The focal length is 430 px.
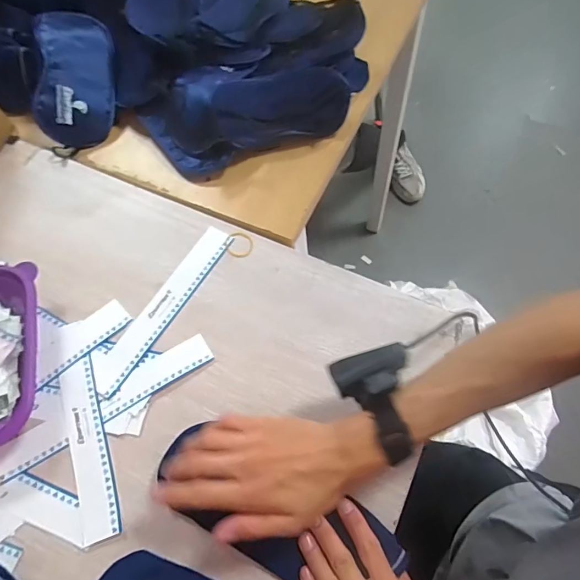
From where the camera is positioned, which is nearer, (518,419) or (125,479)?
(125,479)

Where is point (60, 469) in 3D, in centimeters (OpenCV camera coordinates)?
(-21.5, 17.2, 41.9)

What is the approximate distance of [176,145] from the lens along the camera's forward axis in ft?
1.899

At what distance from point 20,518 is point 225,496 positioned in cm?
20.9

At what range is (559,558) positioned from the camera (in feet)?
1.160

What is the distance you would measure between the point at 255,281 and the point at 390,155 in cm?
75.9

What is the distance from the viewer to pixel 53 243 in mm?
530

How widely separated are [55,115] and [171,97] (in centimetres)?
14.3

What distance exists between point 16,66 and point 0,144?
0.329ft

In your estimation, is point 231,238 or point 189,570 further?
point 231,238

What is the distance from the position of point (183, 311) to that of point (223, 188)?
0.558 feet

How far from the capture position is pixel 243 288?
0.491 m

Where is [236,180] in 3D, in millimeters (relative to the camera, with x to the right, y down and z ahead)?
(-65, -136, 560)

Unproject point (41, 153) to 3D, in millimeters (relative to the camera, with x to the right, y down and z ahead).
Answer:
(-312, -172, 592)

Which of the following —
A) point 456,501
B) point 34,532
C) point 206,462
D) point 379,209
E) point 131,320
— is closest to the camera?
point 206,462

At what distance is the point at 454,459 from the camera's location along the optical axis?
57.8 cm

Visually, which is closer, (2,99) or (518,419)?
(2,99)

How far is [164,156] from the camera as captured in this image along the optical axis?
0.588 m

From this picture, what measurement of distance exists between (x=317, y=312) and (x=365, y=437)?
0.165 m

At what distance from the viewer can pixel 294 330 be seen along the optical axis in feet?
1.525

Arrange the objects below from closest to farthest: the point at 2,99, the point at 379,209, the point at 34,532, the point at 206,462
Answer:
the point at 206,462 → the point at 34,532 → the point at 2,99 → the point at 379,209

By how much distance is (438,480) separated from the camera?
56.8cm

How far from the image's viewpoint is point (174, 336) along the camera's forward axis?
469 millimetres
